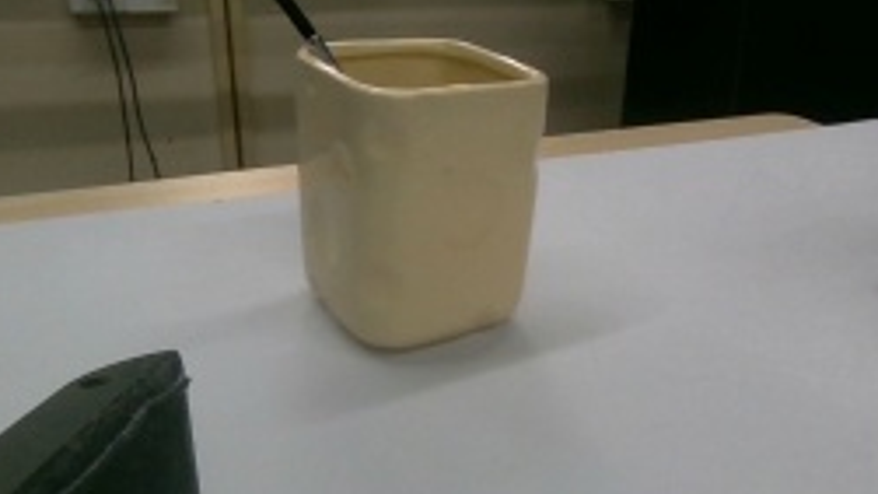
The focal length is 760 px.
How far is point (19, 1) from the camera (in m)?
1.182
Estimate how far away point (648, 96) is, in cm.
149.6
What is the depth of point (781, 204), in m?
0.495
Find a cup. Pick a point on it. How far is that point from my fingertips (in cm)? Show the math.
Where the fingertips would meet: pixel (537, 379), depth ≈ 11.4 cm
Cup: pixel (425, 117), depth ≈ 26.2 cm
Forward = object depth − fingertip depth = 26.2 − 11.4 = 14.8 cm
Right of the fingertips ≈ -2.6 cm
Down from the fingertips ≈ -8.0 cm
Distance = √(forward² + right² + down²) = √(14.8² + (-2.6)² + (-8.0)²) = 17.0 cm
